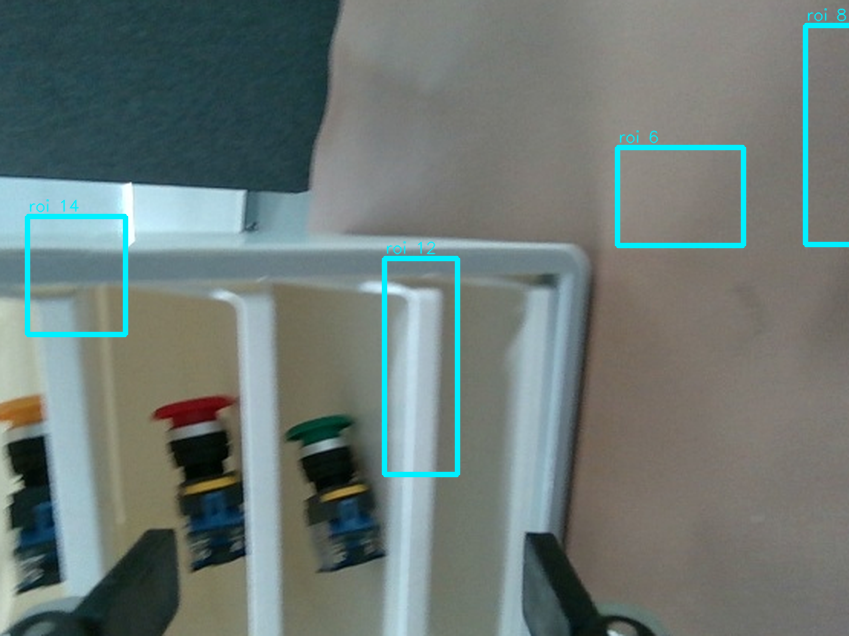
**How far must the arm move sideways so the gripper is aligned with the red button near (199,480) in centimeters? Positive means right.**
-9.1

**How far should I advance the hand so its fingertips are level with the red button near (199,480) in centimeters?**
15.4

